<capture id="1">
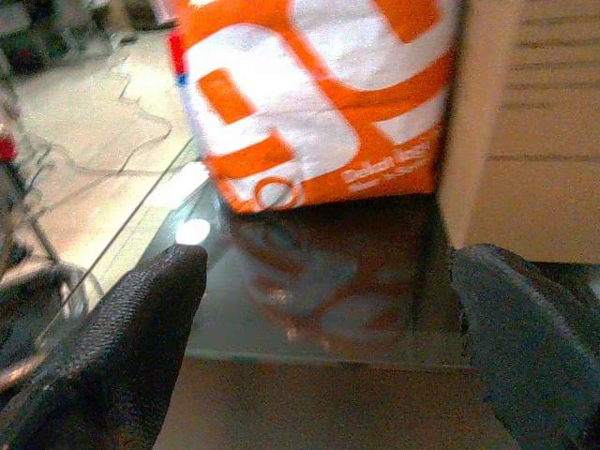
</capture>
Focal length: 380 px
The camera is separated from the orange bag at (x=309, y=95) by 38.1cm.
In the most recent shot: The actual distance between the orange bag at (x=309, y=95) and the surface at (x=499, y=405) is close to 34.3cm.
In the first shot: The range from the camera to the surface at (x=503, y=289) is 8.1cm.
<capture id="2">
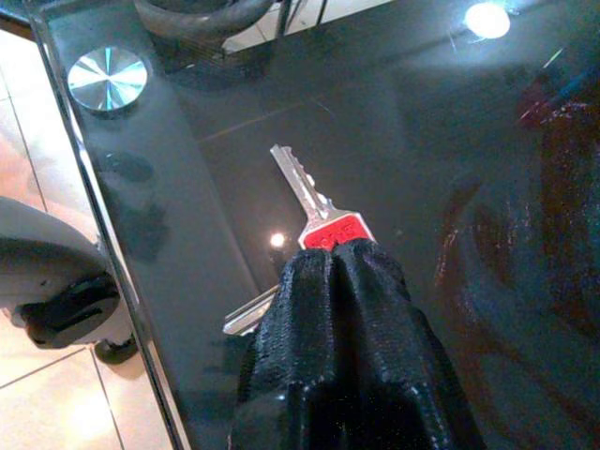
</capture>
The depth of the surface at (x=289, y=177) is 14.9cm.
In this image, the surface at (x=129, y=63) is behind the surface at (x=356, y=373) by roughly 8.5cm.
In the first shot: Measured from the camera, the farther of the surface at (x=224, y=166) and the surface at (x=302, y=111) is the surface at (x=224, y=166).
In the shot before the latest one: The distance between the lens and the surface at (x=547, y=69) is 26.2cm.
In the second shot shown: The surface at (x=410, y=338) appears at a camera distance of 6.3cm.
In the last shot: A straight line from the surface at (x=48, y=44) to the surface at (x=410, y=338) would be 17.4cm long.
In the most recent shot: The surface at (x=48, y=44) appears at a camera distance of 15.2cm.
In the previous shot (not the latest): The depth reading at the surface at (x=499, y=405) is 8.2cm.
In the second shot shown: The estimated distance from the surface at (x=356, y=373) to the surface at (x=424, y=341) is 1.3cm.
